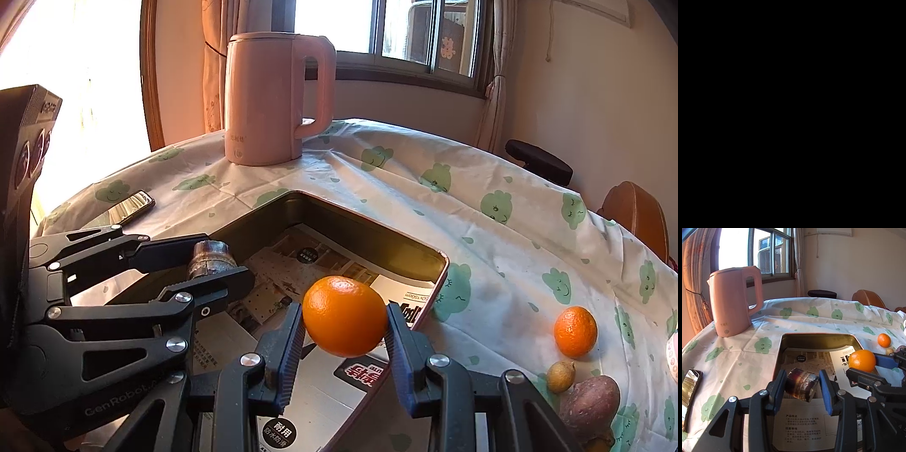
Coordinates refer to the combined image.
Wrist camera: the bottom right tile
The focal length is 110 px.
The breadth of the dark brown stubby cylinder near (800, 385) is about 3 centimeters.
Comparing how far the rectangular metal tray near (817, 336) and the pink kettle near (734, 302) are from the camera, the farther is the pink kettle.
